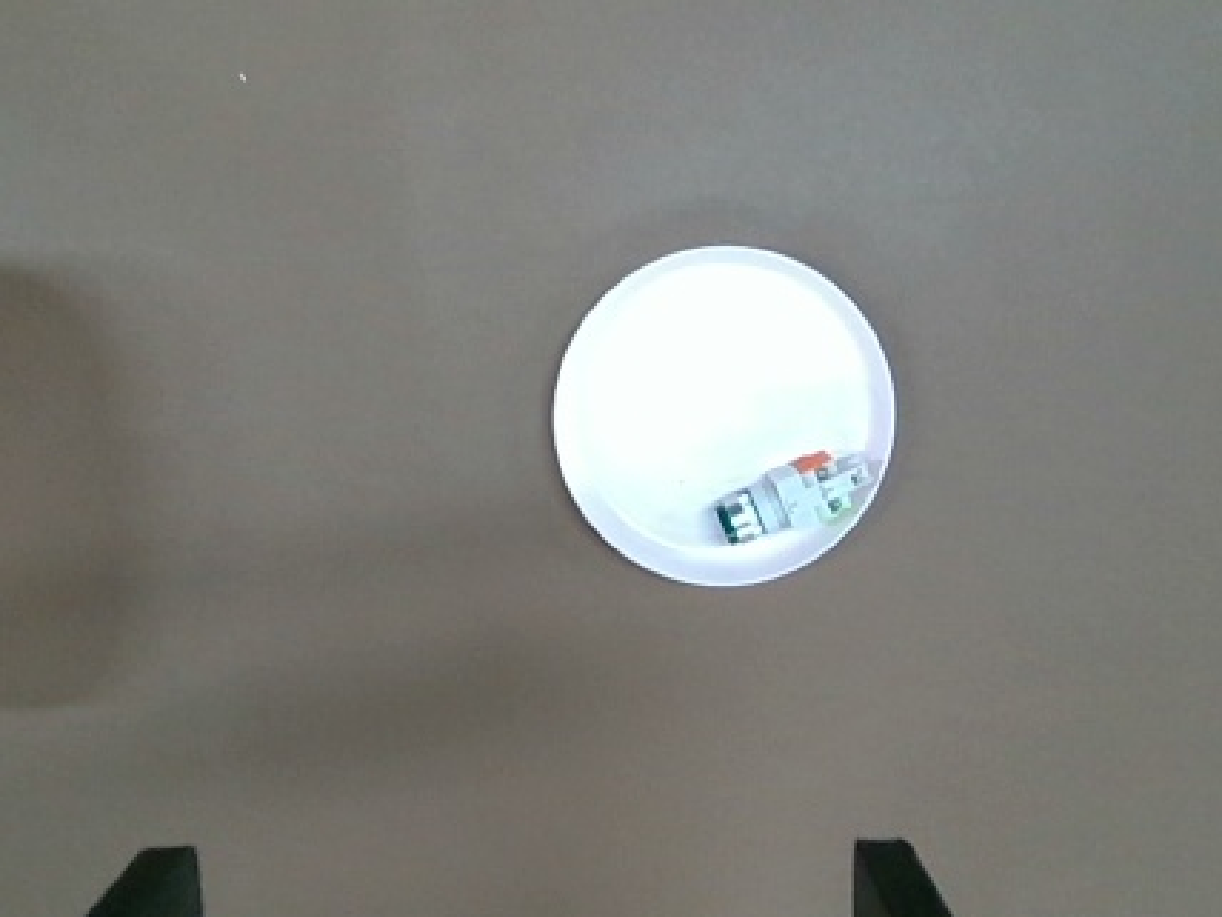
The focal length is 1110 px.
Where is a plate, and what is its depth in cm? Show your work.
Pixel: (723, 364)
Endpoints: (603, 537), (843, 297)
Span in pixels = √((843 - 603)² + (537 - 297)²) = 339 px
Actual span ≈ 18.5 cm
Depth = focal length · actual span / span in pixels = 1110 · 18.5 / 339 = 60.6 cm
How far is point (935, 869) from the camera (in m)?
0.65
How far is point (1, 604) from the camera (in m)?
0.64
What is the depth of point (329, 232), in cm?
60.9
